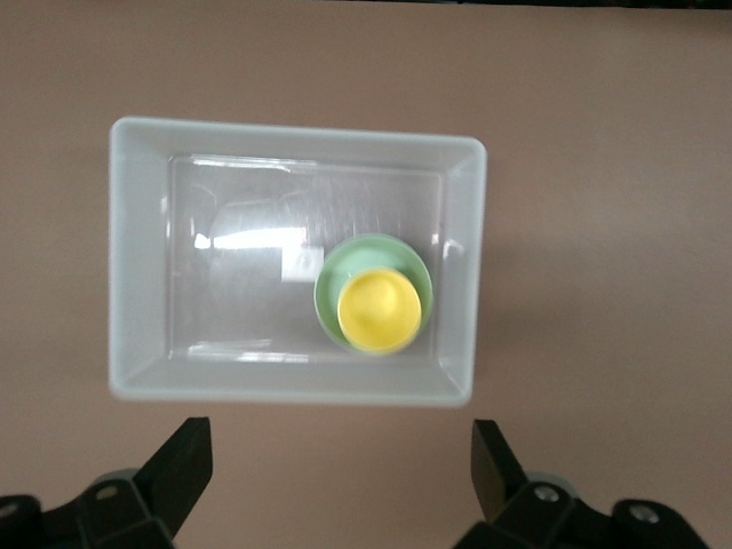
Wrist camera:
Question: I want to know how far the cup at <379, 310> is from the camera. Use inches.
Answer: Approximately 16.6 in.

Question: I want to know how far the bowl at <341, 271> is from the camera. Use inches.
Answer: Approximately 17.4 in.

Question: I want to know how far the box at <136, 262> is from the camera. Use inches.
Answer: Approximately 16.2 in.

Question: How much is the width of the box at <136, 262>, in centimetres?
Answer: Approximately 32.3 cm.

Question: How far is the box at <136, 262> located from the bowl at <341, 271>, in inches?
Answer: Around 7.6 in, point to point.

